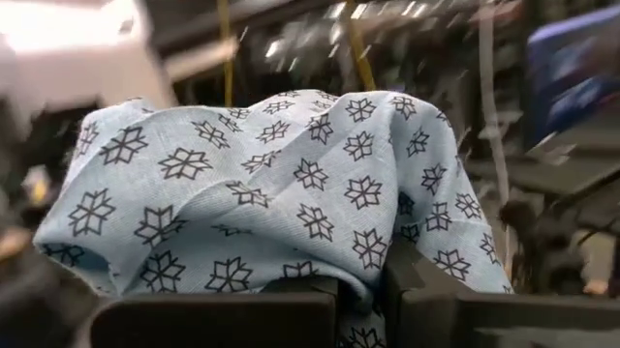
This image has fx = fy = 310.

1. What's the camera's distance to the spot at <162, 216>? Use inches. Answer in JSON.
{"answer_in": 2.6}
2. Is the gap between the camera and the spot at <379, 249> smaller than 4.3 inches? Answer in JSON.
{"answer": true}
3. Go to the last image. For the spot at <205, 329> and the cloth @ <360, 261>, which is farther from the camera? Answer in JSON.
{"answer": "cloth @ <360, 261>"}
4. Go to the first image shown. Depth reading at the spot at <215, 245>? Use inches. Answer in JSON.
{"answer_in": 2.8}
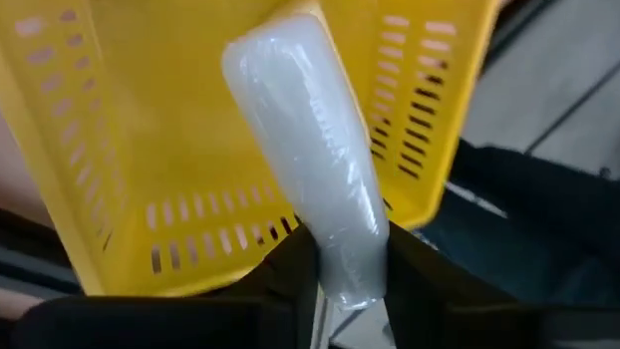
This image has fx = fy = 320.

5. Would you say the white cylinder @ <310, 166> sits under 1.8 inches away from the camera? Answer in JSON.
{"answer": false}
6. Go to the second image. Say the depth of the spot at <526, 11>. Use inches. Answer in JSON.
{"answer_in": 9.4}
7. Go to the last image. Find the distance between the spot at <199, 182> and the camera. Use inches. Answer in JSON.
{"answer_in": 7.5}
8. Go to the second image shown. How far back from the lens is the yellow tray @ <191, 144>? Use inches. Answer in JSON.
{"answer_in": 6.9}
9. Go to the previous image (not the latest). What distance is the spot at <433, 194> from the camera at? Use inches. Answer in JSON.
{"answer_in": 3.7}
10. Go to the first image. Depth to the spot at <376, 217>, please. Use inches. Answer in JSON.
{"answer_in": 3.0}
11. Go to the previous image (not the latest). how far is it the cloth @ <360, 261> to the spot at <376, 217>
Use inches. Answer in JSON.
{"answer_in": 0.5}
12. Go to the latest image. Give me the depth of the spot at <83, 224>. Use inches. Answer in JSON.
{"answer_in": 4.8}
